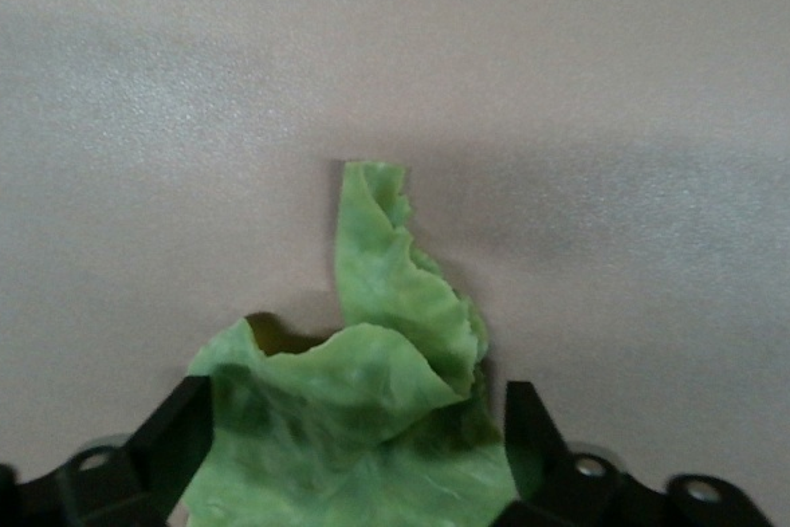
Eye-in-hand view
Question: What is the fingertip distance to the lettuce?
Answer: Approx. 2.5 centimeters

